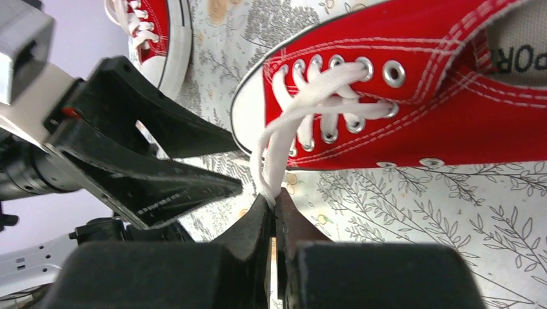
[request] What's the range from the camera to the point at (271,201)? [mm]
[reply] 119 mm
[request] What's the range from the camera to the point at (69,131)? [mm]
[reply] 158 mm
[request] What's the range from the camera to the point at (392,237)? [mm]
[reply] 174 mm
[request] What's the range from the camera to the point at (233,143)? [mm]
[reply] 251 mm
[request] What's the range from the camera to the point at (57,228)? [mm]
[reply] 706 mm
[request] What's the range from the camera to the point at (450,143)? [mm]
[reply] 102 mm
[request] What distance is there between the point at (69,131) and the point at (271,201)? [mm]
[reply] 128 mm
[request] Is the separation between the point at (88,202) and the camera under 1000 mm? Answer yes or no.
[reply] yes
